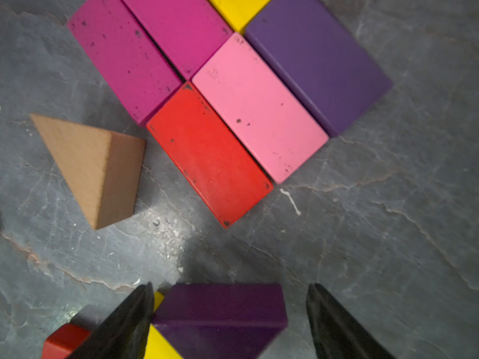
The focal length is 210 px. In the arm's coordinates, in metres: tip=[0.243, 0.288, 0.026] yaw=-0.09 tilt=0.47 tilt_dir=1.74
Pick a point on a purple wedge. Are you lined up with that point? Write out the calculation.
Purple wedge: pixel (221, 313)
Spot straight below the gripper: (231, 294)
Gap right in the picture ≈ -0.004 m
Gap up in the picture ≈ -0.003 m
Picture right, in the arm's axes = (cos(yaw), sin(yaw)) = (cos(-0.09), sin(-0.09)) = (0.996, -0.090)
Picture up, in the arm's axes = (-sin(yaw), cos(yaw)) = (0.090, 0.996)
Move = gap right × picture right + gap up × picture up = -0.004 × (0.996, -0.090) + (-0.003) × (0.090, 0.996) = (-0.004, -0.003) m
Goal = tip + move = (0.243, 0.288) + (-0.004, -0.003) = (0.239, 0.285) m
Length of the move = √((-0.004)² + (-0.003)²) = 0.005 m
Lined up (within 0.02 m)? 0.005 < 0.02, so yes
